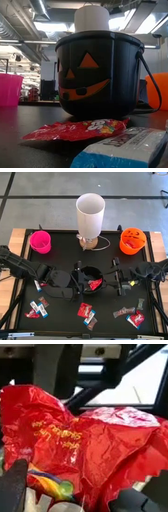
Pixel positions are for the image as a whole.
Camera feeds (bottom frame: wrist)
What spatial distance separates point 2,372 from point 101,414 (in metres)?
0.112

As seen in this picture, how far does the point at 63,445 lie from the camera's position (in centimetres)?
9.8

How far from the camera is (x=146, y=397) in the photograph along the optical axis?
0.714m

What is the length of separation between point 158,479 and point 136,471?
0.489m

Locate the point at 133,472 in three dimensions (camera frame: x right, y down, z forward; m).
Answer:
(0.013, 0.012, 0.086)

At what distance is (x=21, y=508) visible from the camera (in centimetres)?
8.0

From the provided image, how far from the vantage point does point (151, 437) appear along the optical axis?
0.298 feet

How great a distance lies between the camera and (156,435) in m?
0.091

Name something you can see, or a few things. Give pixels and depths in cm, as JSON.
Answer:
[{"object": "red candy packet", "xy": [87, 477], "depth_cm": 9.0}]

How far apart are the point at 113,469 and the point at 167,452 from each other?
15 millimetres

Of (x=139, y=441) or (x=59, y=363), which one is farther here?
(x=59, y=363)

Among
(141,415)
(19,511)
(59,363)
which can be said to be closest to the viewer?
(19,511)

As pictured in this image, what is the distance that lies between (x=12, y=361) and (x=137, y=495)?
138mm

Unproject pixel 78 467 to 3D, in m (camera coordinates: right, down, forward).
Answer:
(-0.002, 0.012, 0.091)

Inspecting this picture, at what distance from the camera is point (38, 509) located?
0.086 m

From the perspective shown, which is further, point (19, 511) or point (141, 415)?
point (141, 415)

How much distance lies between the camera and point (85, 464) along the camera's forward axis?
9.1cm

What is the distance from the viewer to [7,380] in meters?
0.197
